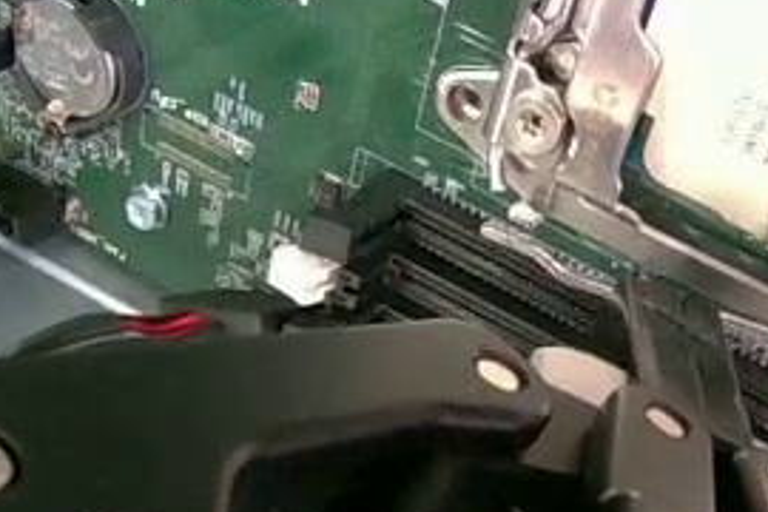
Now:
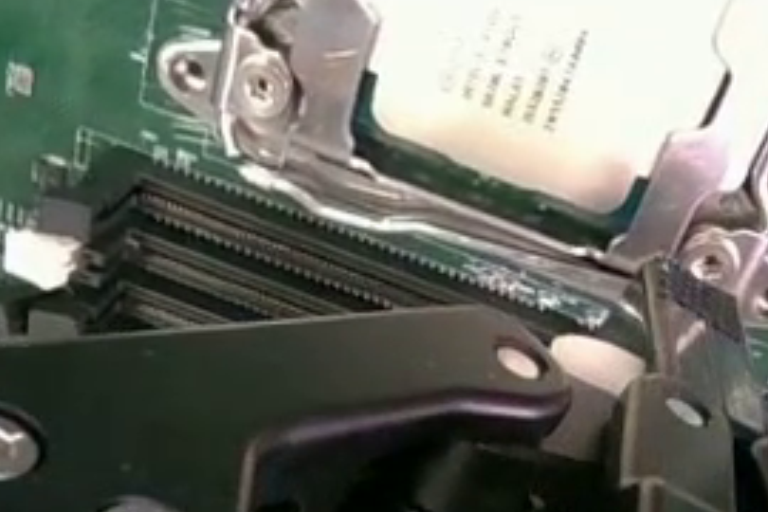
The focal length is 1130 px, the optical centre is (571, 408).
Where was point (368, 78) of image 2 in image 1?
[644, 121]
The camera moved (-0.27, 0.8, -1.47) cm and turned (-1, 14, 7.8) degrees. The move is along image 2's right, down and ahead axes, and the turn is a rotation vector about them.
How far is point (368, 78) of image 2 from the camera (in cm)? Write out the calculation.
In image 1: (644, 121)
Lens distortion: small
Corrected for the turn = (644, 121) rotated by (1, -14, -7.8) degrees = (324, 106)
Shift in x = 324 - 368 = -44 px
Pixels from centre = 324 - 571 = -247 px
Depth = (focal length * move right - pixels from centre * move ahead) / shift = (1130 * (-0.27) - (-247) * (-1.47)) / (-44) = (-305.1 - 363.09) / (-44) = -668.19 / (-44) = 15.2 cm
